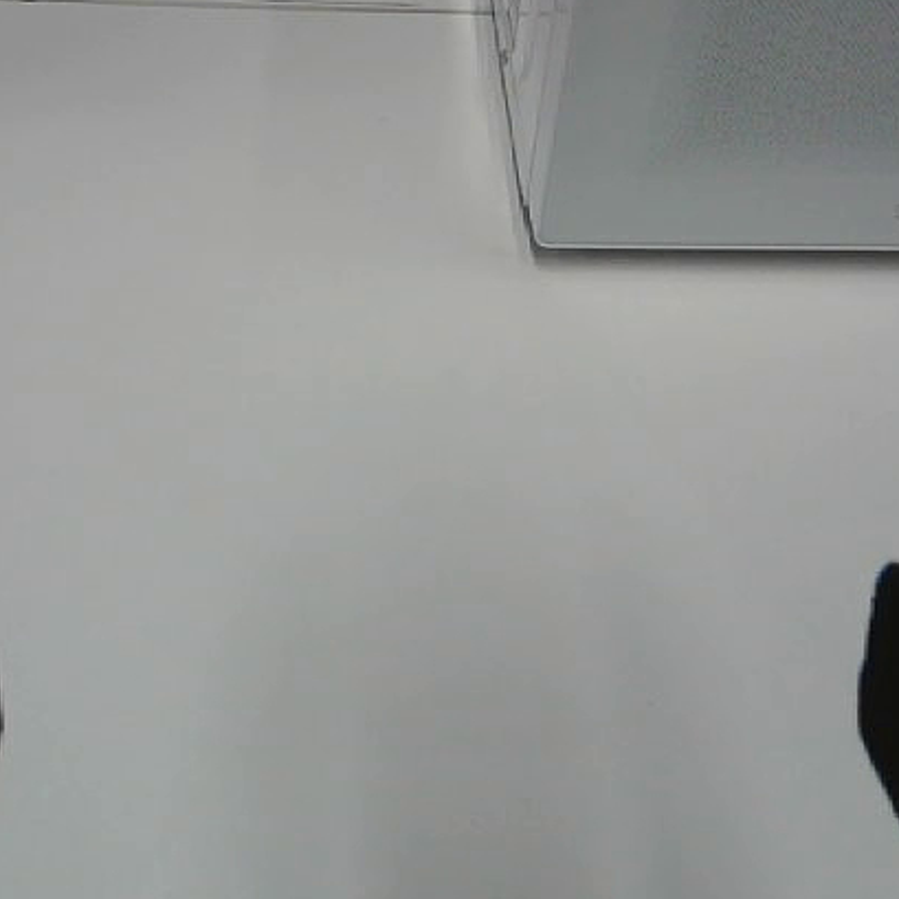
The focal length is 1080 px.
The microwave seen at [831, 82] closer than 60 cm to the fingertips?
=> yes
